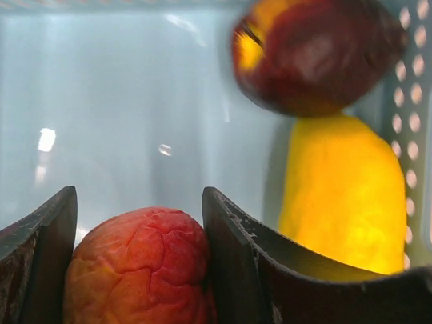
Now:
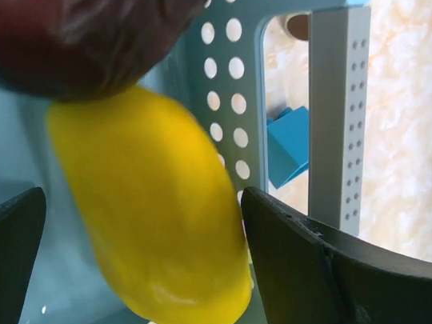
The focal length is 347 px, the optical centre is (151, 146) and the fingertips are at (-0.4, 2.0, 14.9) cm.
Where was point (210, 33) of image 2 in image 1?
[400, 97]
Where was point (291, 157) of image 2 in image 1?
out of view
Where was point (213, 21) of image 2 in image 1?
[402, 86]
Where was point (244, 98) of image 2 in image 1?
[417, 145]
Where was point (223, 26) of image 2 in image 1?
[409, 90]
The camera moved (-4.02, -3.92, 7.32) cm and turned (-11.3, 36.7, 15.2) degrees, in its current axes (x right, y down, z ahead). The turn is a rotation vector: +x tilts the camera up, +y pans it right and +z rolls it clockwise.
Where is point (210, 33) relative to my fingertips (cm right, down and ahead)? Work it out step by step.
Same point in image 1: (400, 97)
Lens distortion: small
With the camera's turn undone = (400, 97) rotated by (11.3, -36.7, -15.2) degrees = (125, 10)
Parallax in x = 125 - 210 = -85 px
Pixels from centre = 125 - 151 = -26 px
Depth = (focal length * move right - pixels from centre * move ahead) / parallax = (347 * (-4.02) - (-26) * 7.32) / (-85) = (-1394.94 - (-190.32)) / (-85) = -1204.62 / (-85) = 14.2 cm
Right of the camera = (x - centre x) * depth / focal length = (210 - 151) * 14.2 / 347 = 2.4 cm
Down from the camera = (y - centre y) * depth / focal length = (33 - 146) * 14.2 / 347 = -4.6 cm
From the fingertips = (right, down, depth) - fingertips = (2.4, -4.6, 14.2) - (-0.4, 2.0, 14.9) = (2.8, -6.6, -0.7) cm
If I closed now, would that point be between the fingertips? no
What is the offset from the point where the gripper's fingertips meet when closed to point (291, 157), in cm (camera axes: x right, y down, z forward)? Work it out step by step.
Same point in image 1: out of view, so can't triangulate
Depth: about 20.4 cm
Right of the camera = (x - centre x) * depth / focal length = (291 - 151) * 20.4 / 347 = 8.2 cm
Down from the camera = (y - centre y) * depth / focal length = (157 - 146) * 20.4 / 347 = 0.6 cm
From the fingertips = (right, down, depth) - fingertips = (8.2, 0.6, 20.4) - (-0.4, 2.0, 14.9) = (8.6, -1.4, 5.5) cm
If I closed now, would that point be between the fingertips? no
